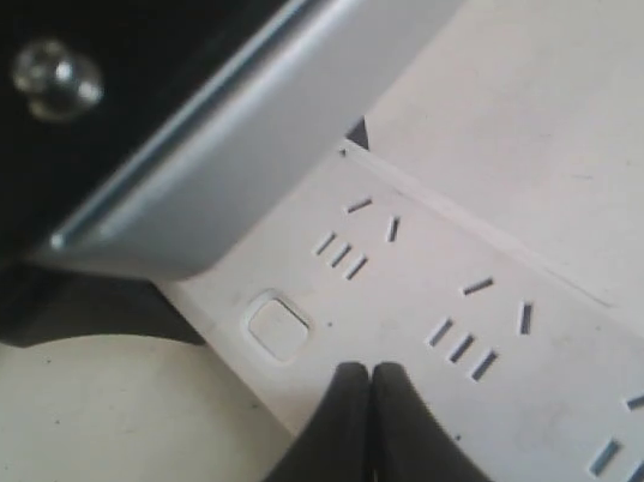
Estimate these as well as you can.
<question>whats the distance to the power strip at pixel (x=591, y=425) from the gripper fingers
Tell me briefly.</question>
<answer>The fingertips are 4.6 cm from the power strip at pixel (x=591, y=425).</answer>
